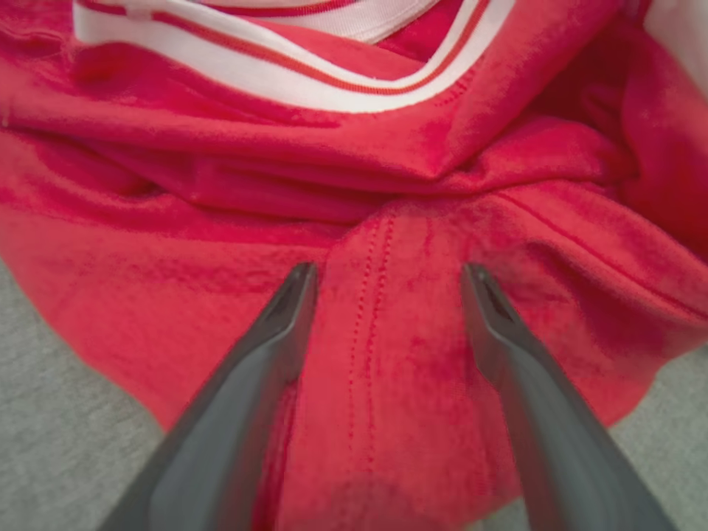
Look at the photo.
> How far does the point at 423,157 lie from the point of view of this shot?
3.8 inches
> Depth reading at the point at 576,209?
3.7 inches
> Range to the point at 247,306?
4.0 inches
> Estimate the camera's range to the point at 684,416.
4.0 inches
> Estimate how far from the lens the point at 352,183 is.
3.9 inches
